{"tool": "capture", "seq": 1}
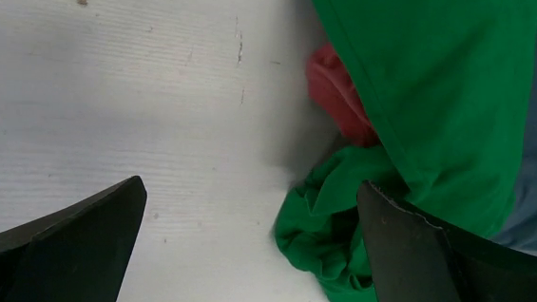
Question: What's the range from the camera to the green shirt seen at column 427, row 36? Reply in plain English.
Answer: Roughly 229 millimeters from the viewpoint.

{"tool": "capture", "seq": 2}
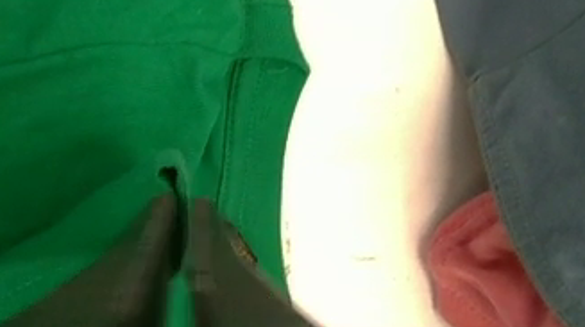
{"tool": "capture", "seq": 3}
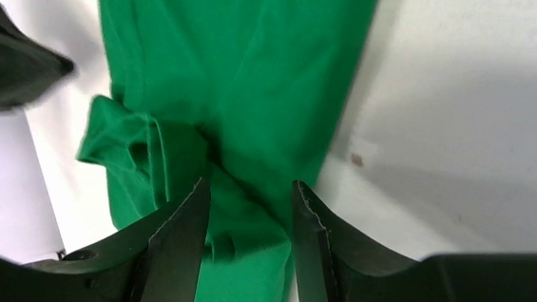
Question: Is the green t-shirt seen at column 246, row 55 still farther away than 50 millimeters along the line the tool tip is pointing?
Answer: Yes.

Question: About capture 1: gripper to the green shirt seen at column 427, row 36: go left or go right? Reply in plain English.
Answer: Pretty sure it's right.

